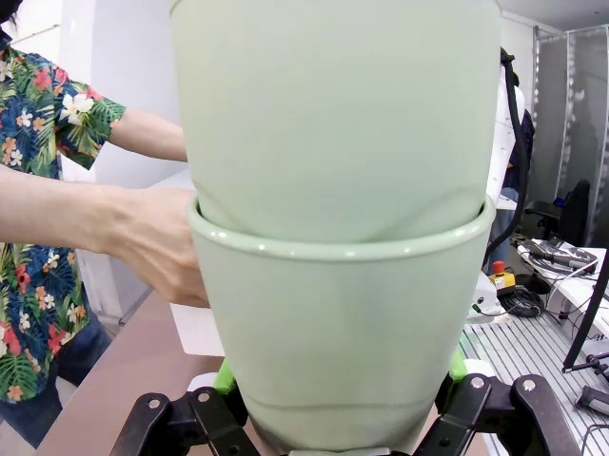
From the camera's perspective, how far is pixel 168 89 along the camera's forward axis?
2.520 meters

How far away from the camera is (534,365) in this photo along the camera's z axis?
678mm

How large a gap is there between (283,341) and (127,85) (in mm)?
2394

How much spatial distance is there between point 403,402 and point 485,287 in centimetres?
94.5

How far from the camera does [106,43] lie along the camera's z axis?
1572 millimetres

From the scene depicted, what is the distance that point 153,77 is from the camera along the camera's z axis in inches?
87.98

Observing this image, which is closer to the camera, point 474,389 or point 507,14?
point 474,389

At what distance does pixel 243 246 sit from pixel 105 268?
2169 millimetres

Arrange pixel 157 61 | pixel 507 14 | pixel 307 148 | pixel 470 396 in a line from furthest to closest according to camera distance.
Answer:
pixel 507 14, pixel 157 61, pixel 470 396, pixel 307 148

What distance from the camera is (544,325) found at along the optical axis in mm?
827

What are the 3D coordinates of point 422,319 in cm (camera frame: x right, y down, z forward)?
(2.4, 1.8, 6.8)

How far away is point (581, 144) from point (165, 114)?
3.971 meters

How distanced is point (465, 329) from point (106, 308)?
6.837ft

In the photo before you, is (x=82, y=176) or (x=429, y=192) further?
(x=82, y=176)

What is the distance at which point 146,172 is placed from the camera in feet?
7.489

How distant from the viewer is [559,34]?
267.5 cm

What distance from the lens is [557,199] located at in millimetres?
3045

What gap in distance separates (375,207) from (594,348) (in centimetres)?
100.6

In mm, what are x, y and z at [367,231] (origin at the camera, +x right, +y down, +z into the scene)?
(11, -1, 60)

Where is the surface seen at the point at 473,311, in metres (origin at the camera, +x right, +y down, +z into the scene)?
(0.457, 0.209, 0.863)

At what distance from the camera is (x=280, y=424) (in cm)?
8.6

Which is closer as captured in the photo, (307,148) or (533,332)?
(307,148)

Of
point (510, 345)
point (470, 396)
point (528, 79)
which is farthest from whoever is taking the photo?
point (528, 79)
